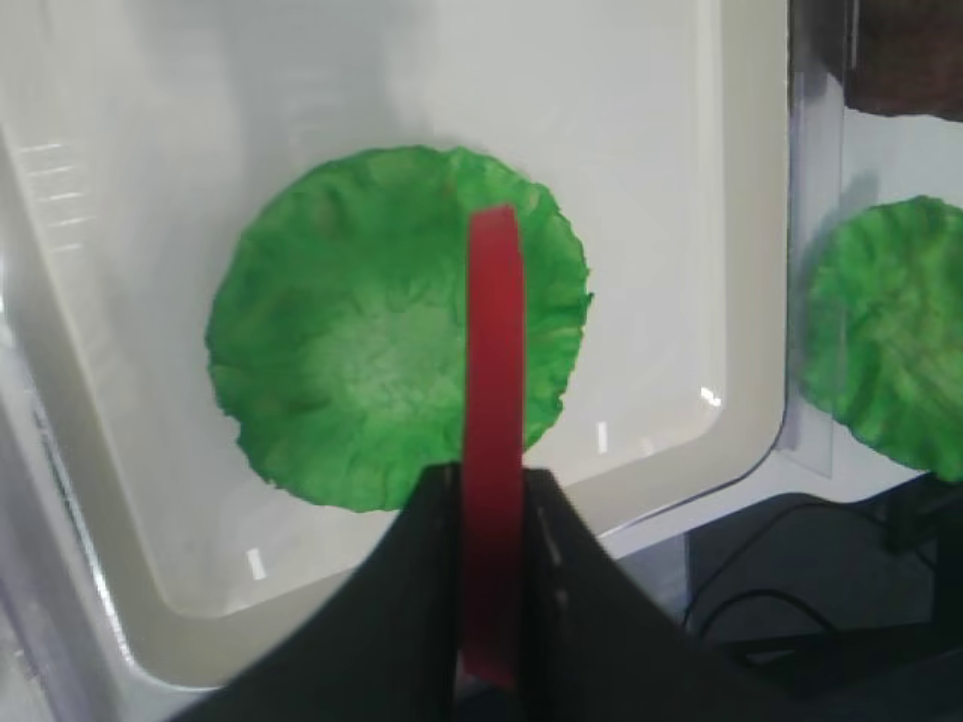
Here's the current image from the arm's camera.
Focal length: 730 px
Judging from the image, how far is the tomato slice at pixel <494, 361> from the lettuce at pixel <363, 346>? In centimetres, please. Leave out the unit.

13.3

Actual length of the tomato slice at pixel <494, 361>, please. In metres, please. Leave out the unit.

0.067

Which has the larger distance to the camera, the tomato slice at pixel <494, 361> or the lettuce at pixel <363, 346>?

lettuce

